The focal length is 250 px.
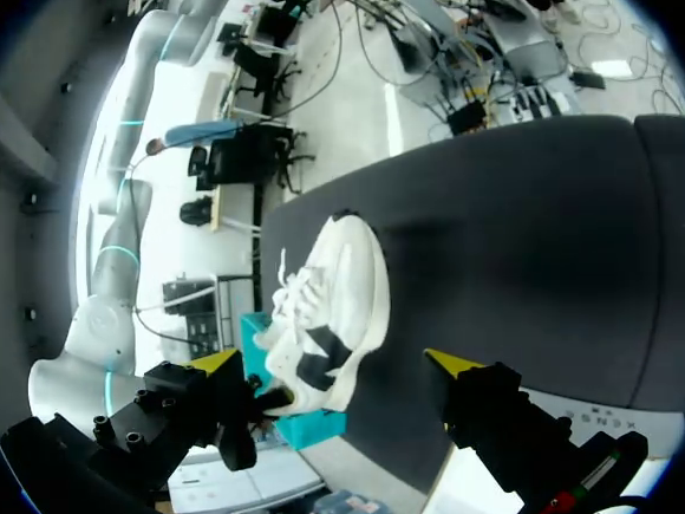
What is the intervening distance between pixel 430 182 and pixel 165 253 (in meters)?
3.174

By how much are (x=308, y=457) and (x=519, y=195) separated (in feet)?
11.291

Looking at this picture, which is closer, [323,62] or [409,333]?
[409,333]

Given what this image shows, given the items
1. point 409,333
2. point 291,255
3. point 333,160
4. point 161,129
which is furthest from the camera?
point 161,129

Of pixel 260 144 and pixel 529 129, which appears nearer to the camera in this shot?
pixel 529 129

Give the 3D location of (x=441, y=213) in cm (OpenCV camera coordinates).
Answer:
(15.6, -6.9, 37.0)

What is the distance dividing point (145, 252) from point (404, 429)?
10.641 ft

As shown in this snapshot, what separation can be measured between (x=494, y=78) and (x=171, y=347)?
11.590ft

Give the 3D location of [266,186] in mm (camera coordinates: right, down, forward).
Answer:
(-1037, -974, 3211)

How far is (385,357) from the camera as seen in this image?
1.533ft

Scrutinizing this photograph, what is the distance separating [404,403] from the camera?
41.8cm

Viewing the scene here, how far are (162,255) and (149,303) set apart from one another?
0.627m

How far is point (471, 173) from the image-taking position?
0.321 metres

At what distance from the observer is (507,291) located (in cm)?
28.2

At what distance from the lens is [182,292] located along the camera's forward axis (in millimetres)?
2325

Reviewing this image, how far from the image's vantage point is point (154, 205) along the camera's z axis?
95.68 inches

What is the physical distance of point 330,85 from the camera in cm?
200.1

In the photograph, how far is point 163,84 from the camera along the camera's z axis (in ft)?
7.488

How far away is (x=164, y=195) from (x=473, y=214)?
3351 mm

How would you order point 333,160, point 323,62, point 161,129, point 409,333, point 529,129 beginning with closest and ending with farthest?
1. point 529,129
2. point 409,333
3. point 333,160
4. point 323,62
5. point 161,129

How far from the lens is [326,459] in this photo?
2068mm

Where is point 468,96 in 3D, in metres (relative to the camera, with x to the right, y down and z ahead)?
(0.570, -0.722, 0.846)

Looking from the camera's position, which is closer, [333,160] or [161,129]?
[333,160]
